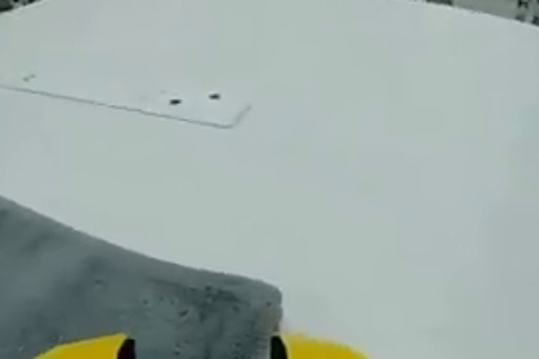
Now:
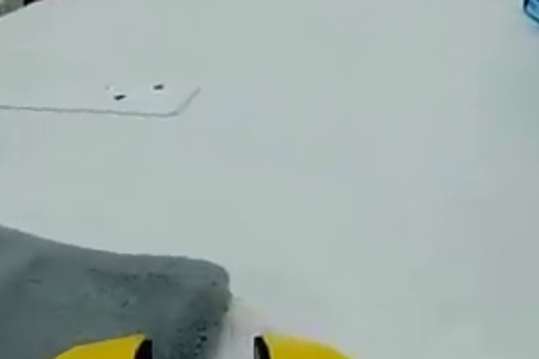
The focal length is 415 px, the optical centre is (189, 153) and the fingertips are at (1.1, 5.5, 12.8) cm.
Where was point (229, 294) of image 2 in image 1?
[281, 313]
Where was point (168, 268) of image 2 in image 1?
[227, 284]
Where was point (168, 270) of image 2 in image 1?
[226, 286]
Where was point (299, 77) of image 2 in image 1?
[352, 102]
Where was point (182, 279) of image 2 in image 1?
[239, 294]
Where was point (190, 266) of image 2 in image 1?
[248, 285]
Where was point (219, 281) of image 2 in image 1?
[273, 302]
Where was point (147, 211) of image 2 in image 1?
[204, 223]
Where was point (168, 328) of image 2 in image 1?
[225, 342]
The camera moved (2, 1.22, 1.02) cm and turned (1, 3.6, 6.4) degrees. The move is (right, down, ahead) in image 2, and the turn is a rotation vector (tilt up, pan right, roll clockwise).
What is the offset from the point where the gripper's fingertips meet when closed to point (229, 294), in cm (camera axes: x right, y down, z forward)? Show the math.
Same point in image 1: (281, 313)
Lens distortion: too large to triangulate
Depth ≈ 15.2 cm
Right of the camera ≈ 1.5 cm
Down from the camera ≈ 5.4 cm
From the fingertips = (right, down, depth) − fingertips = (1.5, 5.4, 15.2) − (1.1, 5.5, 12.8) = (0.4, -0.1, 2.4) cm
Between the fingers? no
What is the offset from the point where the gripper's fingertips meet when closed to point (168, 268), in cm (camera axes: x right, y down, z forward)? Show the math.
Same point in image 1: (227, 284)
Lens distortion: small
Corrected for the turn = (227, 284) rotated by (-1, -3.6, -6.4) degrees = (216, 288)
Parallax in x = 216 − 168 = 48 px
Pixels from centre = 216 − 189 = 27 px
Depth = (focal length × move right − pixels from centre × move ahead) / parallax = (415 × 2 − 27 × 1.02) / 48 = (830 − 27.54) / 48 = 802.46 / 48 = 16.7 cm
Right of the camera ≈ -0.8 cm
Down from the camera ≈ 4.8 cm
From the fingertips = (right, down, depth) − fingertips = (-0.8, 4.8, 16.7) − (1.1, 5.5, 12.8) = (-1.9, -0.7, 3.9) cm
Between the fingers? no
